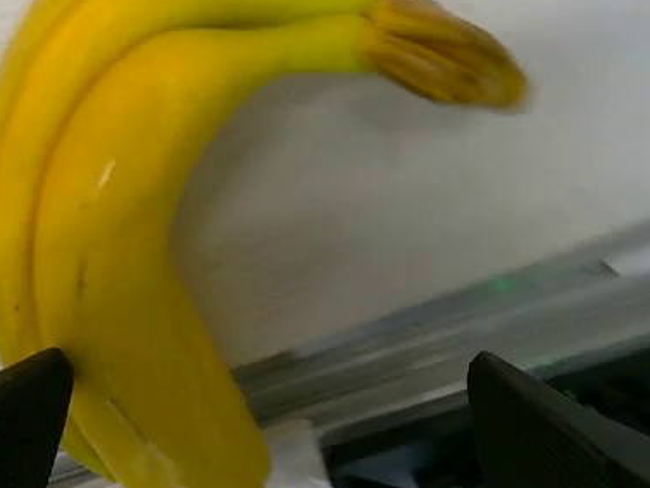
Estimate depth: pixel (161, 207).
A: 4 centimeters
B: 9 centimeters
C: 15 centimeters
D: 6 centimeters
C
Estimate depth: pixel (176, 328).
A: 26 centimeters
B: 43 centimeters
C: 16 centimeters
D: 10 centimeters
C
Estimate depth: pixel (478, 221).
A: 44 centimeters
B: 21 centimeters
C: 10 centimeters
B
Estimate depth: pixel (143, 421).
A: 16 centimeters
B: 24 centimeters
A
Estimate depth: pixel (35, 321).
A: 15 centimeters
B: 32 centimeters
A
